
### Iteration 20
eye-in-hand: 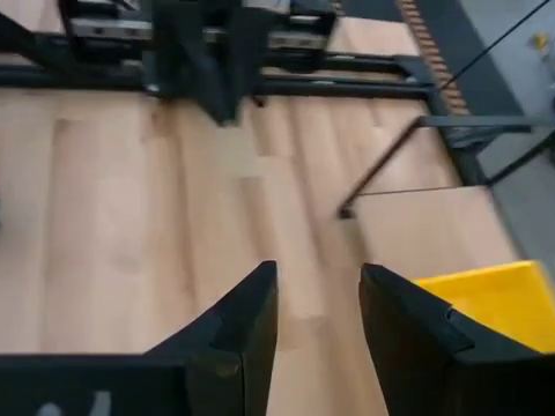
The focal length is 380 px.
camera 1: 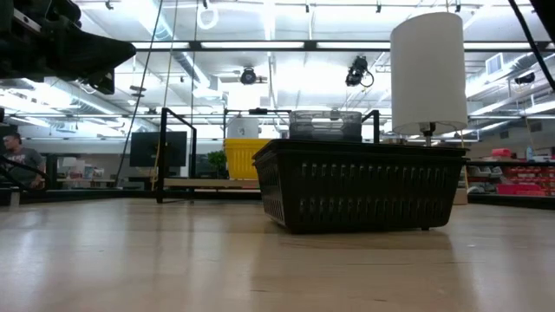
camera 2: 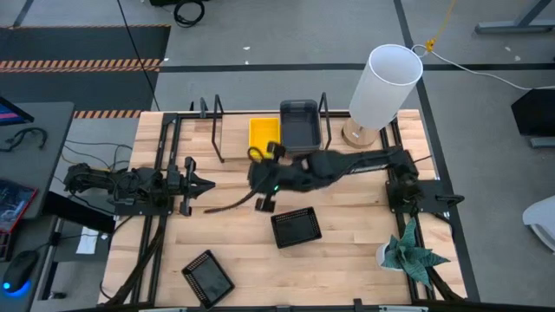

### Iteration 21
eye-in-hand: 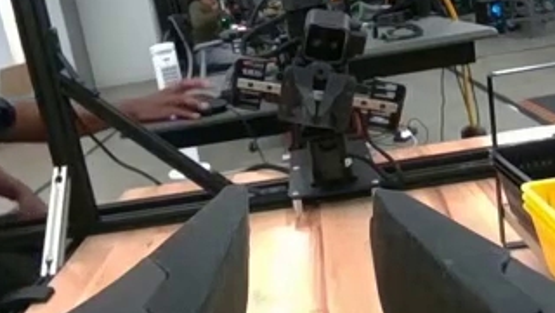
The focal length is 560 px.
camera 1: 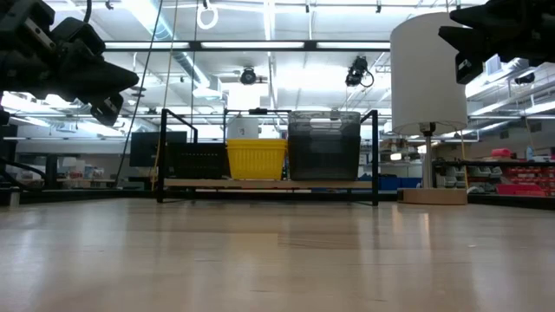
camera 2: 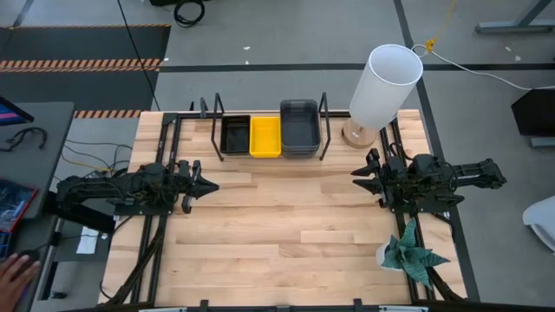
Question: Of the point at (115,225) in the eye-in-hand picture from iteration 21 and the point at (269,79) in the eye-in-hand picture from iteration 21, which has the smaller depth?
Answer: The point at (269,79) in the eye-in-hand picture from iteration 21.

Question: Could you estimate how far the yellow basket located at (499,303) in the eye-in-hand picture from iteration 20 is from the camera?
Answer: 14.8 inches.

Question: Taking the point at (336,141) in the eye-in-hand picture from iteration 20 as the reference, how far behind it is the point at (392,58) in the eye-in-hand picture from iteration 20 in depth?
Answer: 3.3 inches.

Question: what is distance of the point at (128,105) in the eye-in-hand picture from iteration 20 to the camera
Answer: 18.3 inches.

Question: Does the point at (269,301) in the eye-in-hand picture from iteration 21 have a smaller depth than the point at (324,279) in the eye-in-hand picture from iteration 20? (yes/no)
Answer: No.

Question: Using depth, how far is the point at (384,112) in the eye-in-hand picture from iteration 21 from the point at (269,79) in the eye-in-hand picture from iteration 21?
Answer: 5.1 inches.

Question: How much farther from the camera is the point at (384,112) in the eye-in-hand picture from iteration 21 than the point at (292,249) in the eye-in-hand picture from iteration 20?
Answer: 7.1 inches.

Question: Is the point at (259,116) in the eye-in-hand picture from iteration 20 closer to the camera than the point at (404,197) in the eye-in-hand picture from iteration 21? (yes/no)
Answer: No.

